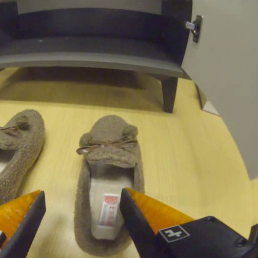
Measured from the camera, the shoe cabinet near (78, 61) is 255mm away.
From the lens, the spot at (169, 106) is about 372mm away.
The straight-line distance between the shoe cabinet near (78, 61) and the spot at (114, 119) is 133mm.
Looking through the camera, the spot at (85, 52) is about 296mm away.
